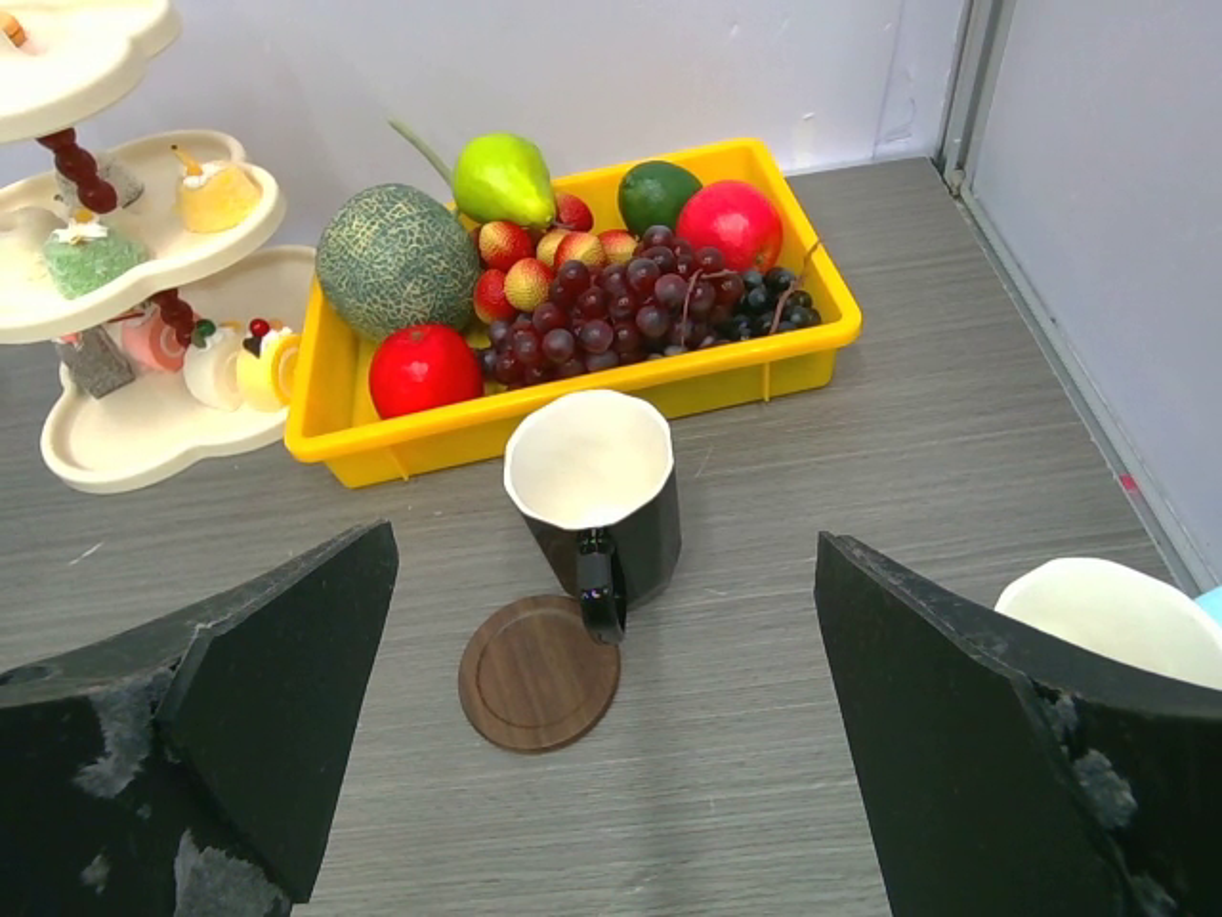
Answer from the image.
### If the gripper were lined up over the black mug at (x=592, y=486) but meant to reach the white mug at (x=1110, y=610), which way should it shift in the image, left or right?
right

### Which half of a non-mirrored copy of this photo contains the part of the yellow fruit tray at (x=329, y=390), right or left?
left

### If you scanned the image starting at its right edge, which would you reach last, the white mug at (x=1110, y=610) or the black mug at (x=592, y=486)?
the black mug

